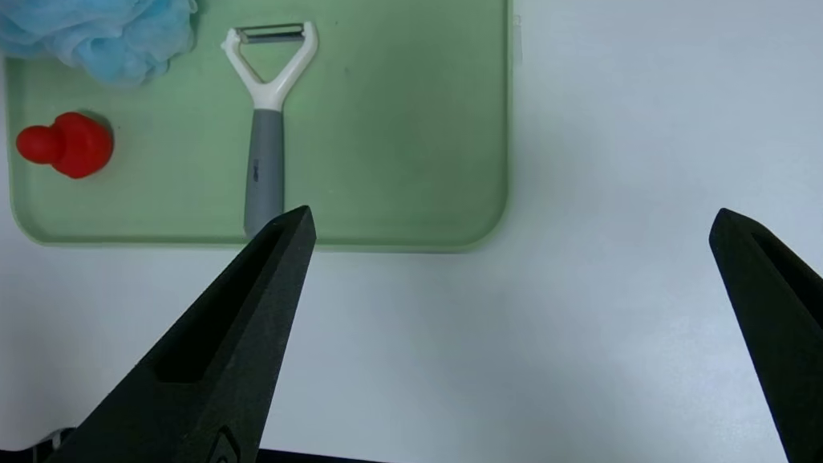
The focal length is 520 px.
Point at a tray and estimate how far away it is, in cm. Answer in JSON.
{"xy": [399, 103], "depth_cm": 32.8}
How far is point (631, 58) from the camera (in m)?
0.296
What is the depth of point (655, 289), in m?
0.299
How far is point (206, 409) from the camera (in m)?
0.069
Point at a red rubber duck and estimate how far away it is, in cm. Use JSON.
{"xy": [66, 146], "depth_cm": 35.8}
